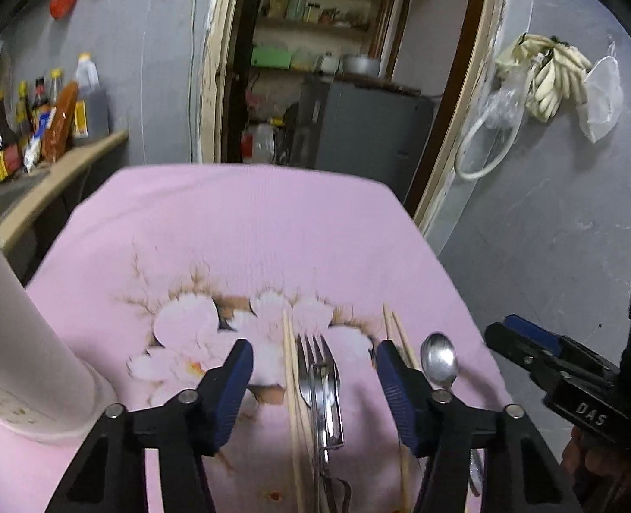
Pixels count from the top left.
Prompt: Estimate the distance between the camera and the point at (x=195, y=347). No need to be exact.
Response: 163mm from the camera.

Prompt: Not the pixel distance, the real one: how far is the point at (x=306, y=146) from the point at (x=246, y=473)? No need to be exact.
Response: Somewhere around 1246mm.

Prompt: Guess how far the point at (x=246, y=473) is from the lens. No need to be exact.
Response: I'd estimate 105mm.

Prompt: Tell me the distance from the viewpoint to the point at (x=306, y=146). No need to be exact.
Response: 1178mm from the camera.

